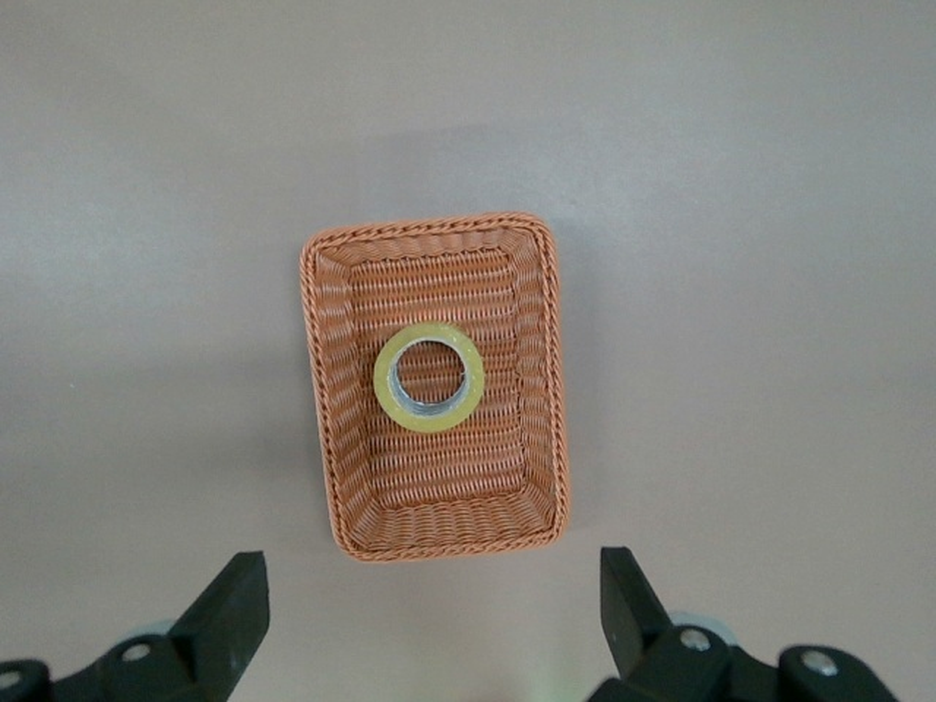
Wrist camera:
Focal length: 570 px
- If a sorter got both items wrong, which would it have put in the 'small' bin: the basket seen at x=478, y=486 or the tape seen at x=427, y=417?
- the basket
- If a slot were cut just big enough for the basket seen at x=478, y=486 to pass through lying flat, could the tape seen at x=427, y=417 also pass through it?
- yes
